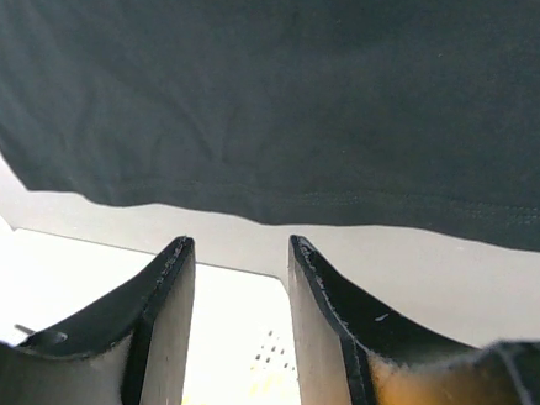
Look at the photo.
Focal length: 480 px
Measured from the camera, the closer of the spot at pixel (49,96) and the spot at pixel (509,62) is the spot at pixel (509,62).
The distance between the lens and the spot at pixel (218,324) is 31.4 centimeters.
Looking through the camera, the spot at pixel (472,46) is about 16.2 centimeters away.
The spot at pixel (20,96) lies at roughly 30.6 centimeters from the camera.
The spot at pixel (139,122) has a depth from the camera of 26.8 centimeters.
